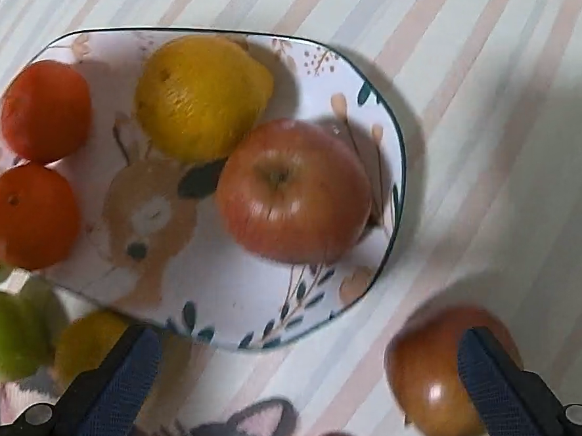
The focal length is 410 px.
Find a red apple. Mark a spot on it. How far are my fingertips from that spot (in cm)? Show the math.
Where the fingertips would meet: at (309, 330), depth ≈ 12.9 cm
Red apple: at (293, 190), depth ≈ 14.5 cm
Forward = object depth − fingertip depth = 14.5 − 12.9 = 1.6 cm
Right of the fingertips ≈ -0.6 cm
Down from the fingertips ≈ -4.7 cm
Distance = √(forward² + right² + down²) = √(1.6² + (-0.6)² + (-4.7)²) = 5.0 cm
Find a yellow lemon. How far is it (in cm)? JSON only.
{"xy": [201, 96], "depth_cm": 16.0}
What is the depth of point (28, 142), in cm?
18.9
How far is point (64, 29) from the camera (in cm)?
25.4
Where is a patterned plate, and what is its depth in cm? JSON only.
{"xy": [244, 311], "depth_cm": 19.7}
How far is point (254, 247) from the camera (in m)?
0.16
